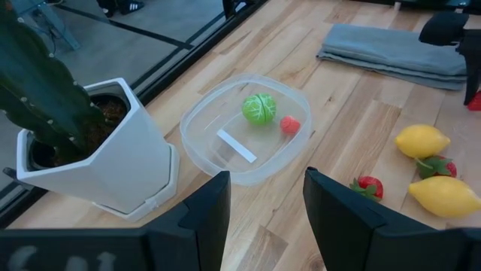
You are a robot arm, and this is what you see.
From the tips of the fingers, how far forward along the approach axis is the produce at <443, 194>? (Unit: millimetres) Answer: approximately 119 mm
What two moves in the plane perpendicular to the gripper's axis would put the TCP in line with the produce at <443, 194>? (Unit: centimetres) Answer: 19.8 cm to the right, then 8.5 cm down
